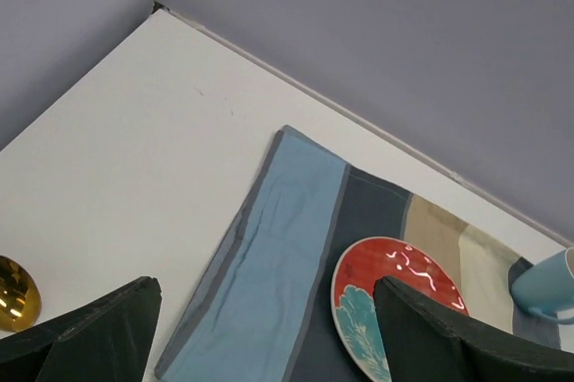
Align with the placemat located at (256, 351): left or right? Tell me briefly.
Left, no doubt.
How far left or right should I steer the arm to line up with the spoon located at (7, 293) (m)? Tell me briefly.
My estimate is 0.219m left.
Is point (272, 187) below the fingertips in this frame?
No.
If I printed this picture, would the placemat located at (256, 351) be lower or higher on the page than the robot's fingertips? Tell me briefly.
The placemat located at (256, 351) is lower in the picture.
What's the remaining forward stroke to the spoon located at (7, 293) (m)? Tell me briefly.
0.086m along the approach axis.
